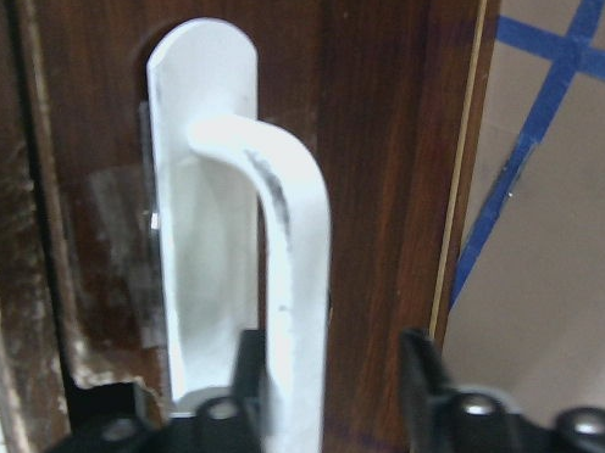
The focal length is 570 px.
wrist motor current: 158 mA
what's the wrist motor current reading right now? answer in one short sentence the wrist motor current is 158 mA.
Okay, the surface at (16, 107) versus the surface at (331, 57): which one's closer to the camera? Closer: the surface at (16, 107)
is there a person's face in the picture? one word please no
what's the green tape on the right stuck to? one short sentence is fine the tape is actually blue, and it's stuck to a plain brownish-grey surface.
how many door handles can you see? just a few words just one handle
